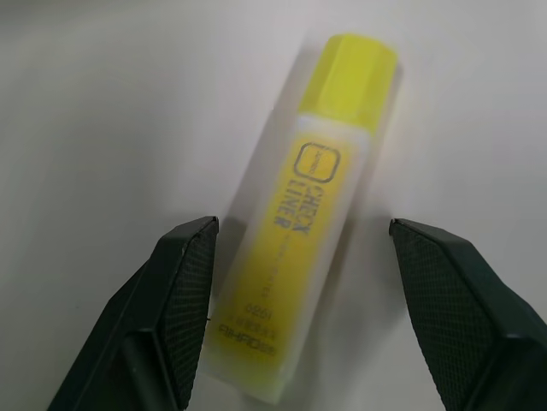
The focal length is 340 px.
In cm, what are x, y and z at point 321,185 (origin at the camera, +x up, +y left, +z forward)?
(0.5, -1.4, 9.1)

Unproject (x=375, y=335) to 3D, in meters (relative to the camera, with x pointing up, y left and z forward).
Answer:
(-0.037, -0.030, 0.096)

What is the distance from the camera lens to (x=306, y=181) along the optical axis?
92mm

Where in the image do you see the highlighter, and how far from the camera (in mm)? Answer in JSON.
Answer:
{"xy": [302, 214], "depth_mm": 88}

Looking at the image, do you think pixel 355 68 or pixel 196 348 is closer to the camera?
pixel 196 348

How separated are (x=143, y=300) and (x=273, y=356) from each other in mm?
37

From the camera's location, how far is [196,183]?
0.115 m

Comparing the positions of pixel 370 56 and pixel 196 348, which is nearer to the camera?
pixel 196 348

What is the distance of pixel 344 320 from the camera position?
0.098m

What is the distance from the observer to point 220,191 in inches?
4.48

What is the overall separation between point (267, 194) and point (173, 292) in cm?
3.6

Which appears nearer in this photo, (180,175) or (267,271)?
(267,271)

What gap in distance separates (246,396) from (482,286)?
0.225ft

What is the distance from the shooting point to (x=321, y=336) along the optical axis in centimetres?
9.7

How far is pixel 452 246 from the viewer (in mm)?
73

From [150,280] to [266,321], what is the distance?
0.103ft

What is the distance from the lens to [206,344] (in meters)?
0.082

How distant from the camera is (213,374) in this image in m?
0.082
